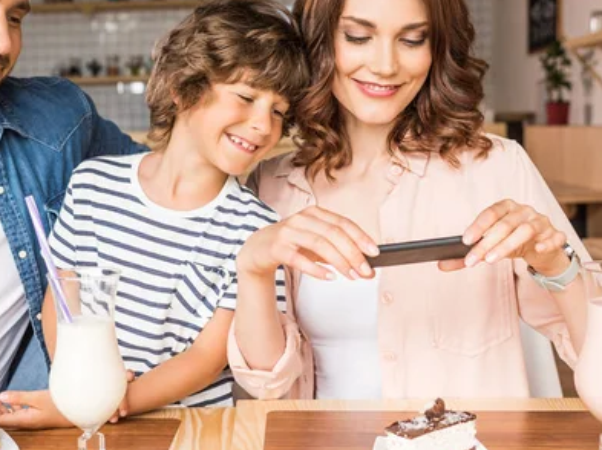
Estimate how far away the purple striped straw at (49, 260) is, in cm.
126.8
